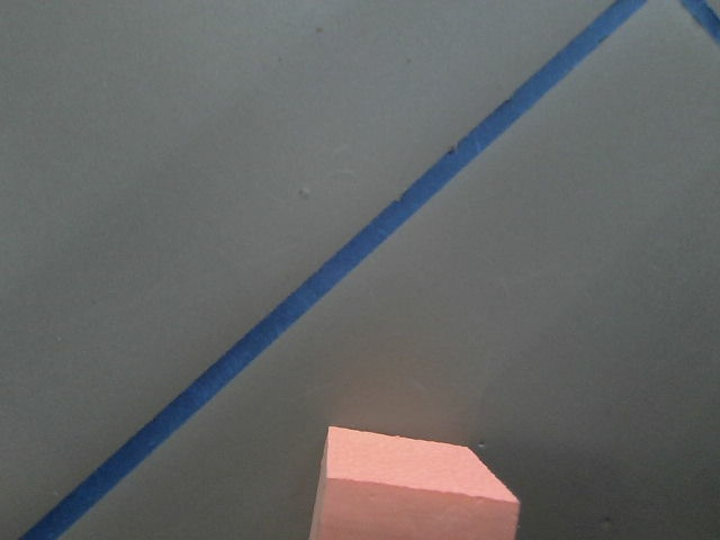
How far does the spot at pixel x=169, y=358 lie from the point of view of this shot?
20.9 cm
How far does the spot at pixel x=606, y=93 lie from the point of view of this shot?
23.3 cm
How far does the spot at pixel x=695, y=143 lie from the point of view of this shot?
23.6 cm
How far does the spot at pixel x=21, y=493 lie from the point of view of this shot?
20.1 cm
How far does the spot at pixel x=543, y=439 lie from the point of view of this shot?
22.1 cm
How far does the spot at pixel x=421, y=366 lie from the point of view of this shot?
21.8 cm
